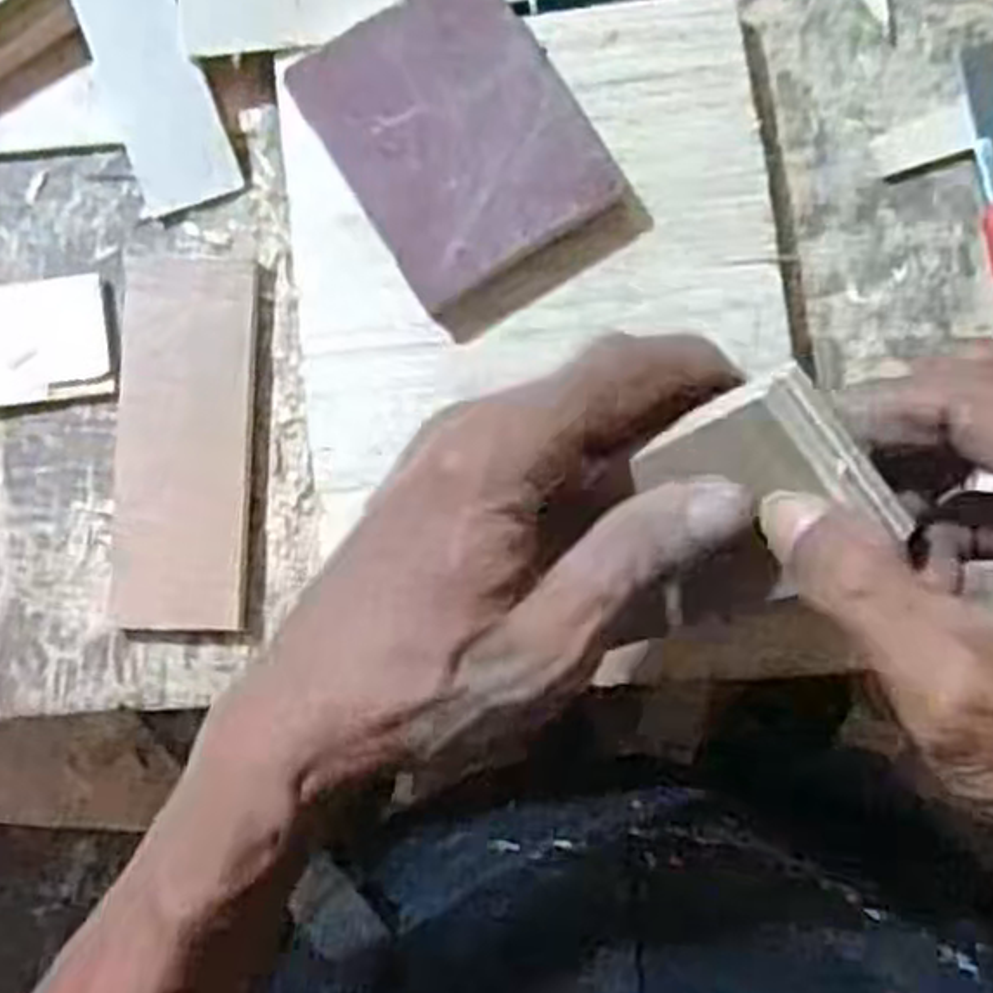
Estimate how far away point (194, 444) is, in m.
0.434
